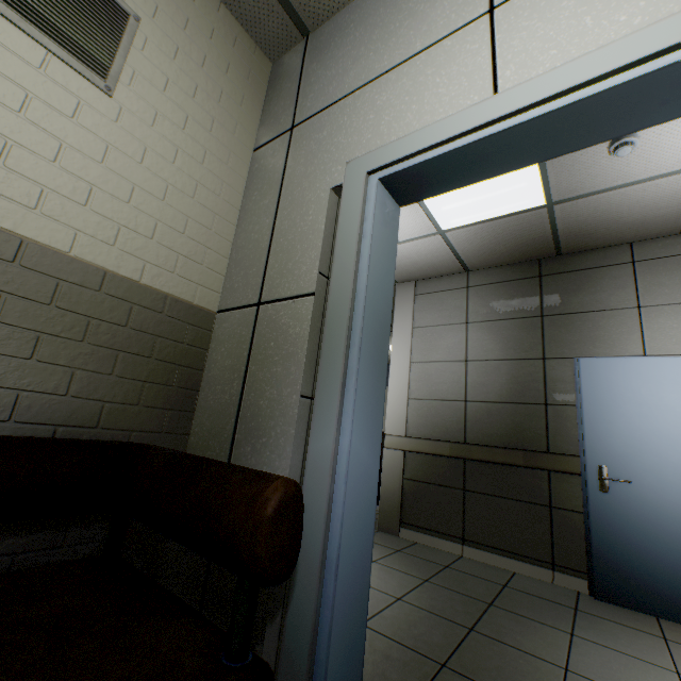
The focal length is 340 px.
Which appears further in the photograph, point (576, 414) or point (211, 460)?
point (576, 414)

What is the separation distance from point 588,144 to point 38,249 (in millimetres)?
1866

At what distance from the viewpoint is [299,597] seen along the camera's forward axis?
1.01 meters

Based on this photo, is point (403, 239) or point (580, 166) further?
point (403, 239)

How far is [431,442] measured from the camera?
4.06m

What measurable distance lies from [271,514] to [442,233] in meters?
3.55

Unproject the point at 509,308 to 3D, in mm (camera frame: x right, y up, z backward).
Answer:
(1991, 383, -4020)

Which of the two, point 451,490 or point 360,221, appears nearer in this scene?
point 360,221

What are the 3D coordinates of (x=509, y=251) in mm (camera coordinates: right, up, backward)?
(1921, 1012, -3879)

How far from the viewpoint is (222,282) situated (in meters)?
1.77

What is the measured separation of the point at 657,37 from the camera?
861 mm

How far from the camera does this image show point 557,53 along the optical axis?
102cm

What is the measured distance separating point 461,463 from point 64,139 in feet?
13.5

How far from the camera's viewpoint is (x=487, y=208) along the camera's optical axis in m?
3.22

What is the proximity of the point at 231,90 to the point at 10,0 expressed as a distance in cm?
93

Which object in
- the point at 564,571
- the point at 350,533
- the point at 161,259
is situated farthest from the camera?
the point at 564,571

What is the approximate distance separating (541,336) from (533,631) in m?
2.64

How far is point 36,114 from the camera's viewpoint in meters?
1.20

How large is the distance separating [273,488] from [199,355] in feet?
3.25

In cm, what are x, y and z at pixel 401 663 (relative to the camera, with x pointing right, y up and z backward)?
(31, -164, -173)

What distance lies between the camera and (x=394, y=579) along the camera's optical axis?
2766 mm

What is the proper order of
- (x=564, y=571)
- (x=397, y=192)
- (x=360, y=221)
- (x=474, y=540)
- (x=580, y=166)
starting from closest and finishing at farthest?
1. (x=360, y=221)
2. (x=397, y=192)
3. (x=580, y=166)
4. (x=564, y=571)
5. (x=474, y=540)

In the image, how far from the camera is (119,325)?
137 centimetres
